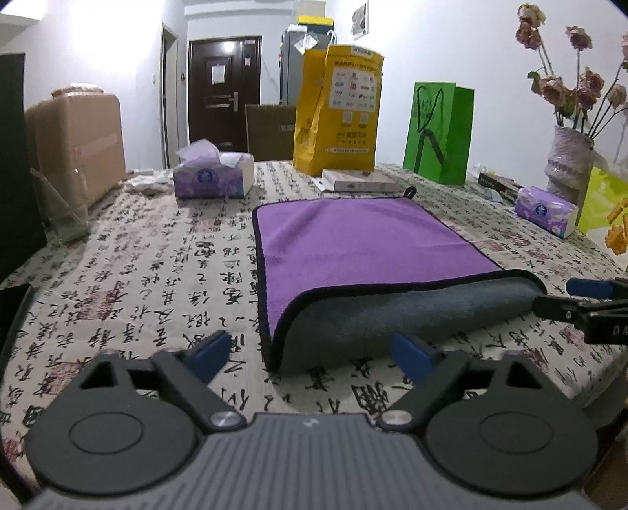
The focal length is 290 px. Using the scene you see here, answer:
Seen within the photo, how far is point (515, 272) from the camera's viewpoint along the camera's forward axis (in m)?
0.254

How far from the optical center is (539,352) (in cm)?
19.4

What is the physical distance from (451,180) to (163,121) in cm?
351.1

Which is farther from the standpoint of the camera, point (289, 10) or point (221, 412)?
point (289, 10)

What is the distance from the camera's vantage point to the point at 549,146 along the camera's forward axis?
64.9 cm

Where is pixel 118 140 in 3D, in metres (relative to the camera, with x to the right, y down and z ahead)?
(-0.465, -0.292, 0.545)

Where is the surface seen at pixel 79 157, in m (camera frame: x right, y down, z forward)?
(-0.407, -0.183, 0.365)

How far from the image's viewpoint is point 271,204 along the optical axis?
0.449 m

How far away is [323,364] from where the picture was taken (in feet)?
0.619

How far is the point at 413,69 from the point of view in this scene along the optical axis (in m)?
1.338

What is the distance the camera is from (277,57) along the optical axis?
12.265 feet

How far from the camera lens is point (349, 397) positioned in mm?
171

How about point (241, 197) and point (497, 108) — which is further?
point (497, 108)

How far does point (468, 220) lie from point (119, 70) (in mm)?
3028

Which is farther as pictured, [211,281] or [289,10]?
[289,10]

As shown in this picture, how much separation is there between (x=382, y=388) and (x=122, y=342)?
20.0 centimetres

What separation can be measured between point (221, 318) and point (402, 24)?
1949 millimetres

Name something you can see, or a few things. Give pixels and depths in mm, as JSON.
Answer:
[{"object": "calligraphy-print tablecloth", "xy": [157, 275], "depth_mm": 277}, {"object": "green bag", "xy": [440, 130], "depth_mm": 638}, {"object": "yellow bag", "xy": [340, 106], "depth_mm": 554}, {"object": "towel", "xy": [353, 251], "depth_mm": 331}]
